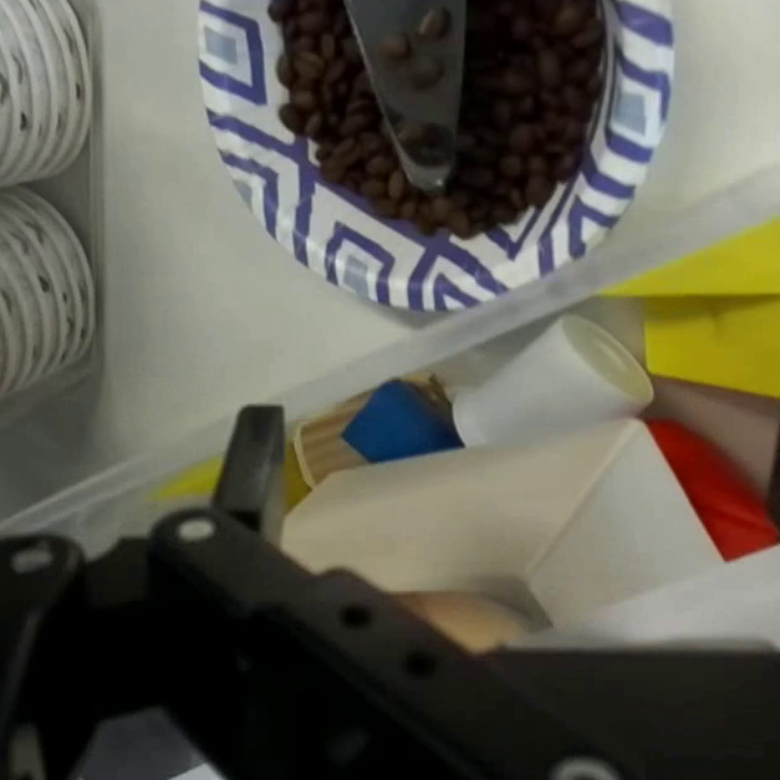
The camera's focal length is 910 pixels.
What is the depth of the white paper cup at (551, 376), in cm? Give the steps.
True span ~ 5.6 cm
Opposite edges: (454, 398), (634, 358)
Span in the image = sqrt((634 - 454)**2 + (398 - 358)**2) = 184 px
Distance = focal length * true span / span in the image = 910 * 5.6 / 184 = 27.7 cm
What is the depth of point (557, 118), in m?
0.273
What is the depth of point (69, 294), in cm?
39.8
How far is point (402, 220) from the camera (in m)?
0.309
